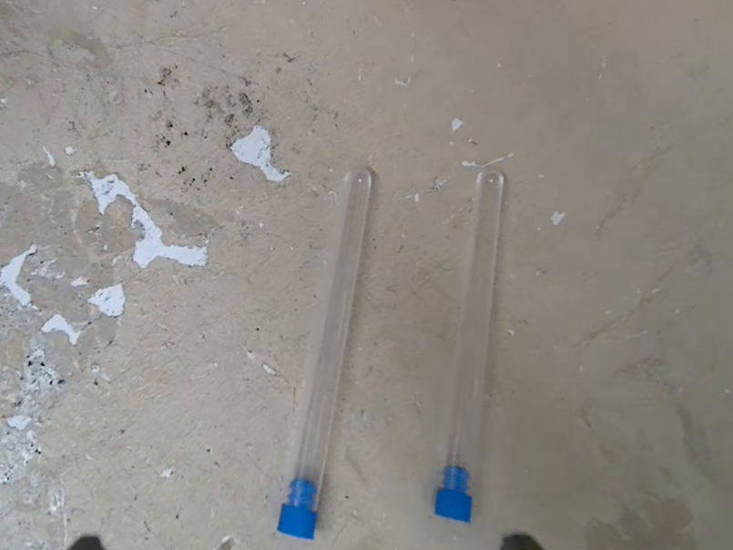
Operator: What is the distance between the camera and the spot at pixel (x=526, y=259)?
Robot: About 33.0 cm.
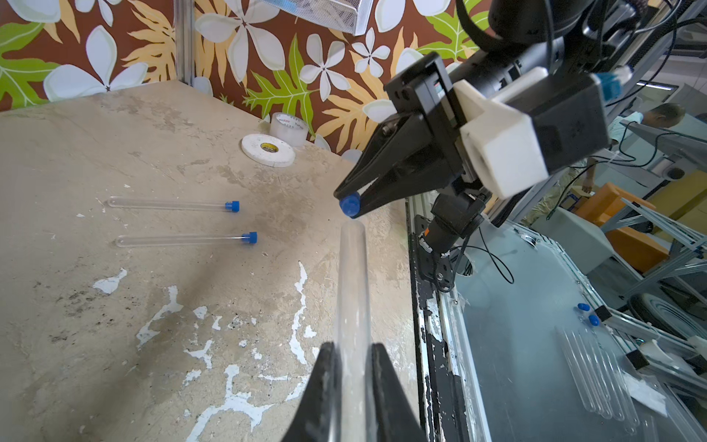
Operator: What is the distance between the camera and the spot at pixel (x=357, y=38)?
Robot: About 62.5 cm.
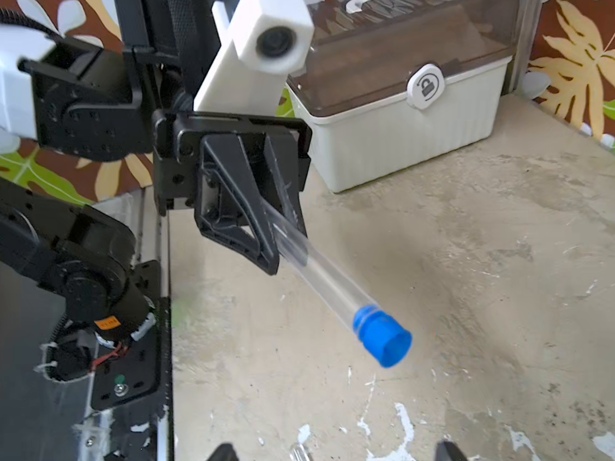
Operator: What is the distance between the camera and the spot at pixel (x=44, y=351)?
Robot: About 47.7 cm.
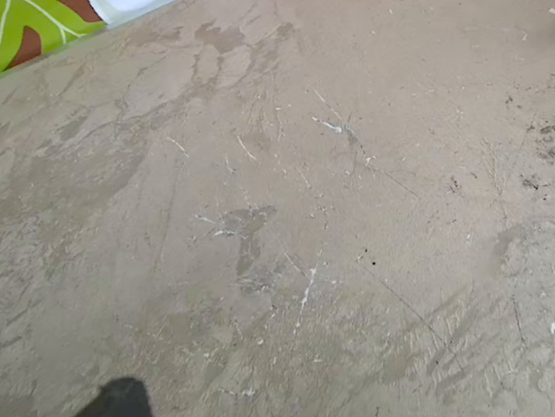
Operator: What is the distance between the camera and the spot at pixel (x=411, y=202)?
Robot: About 31.9 cm.
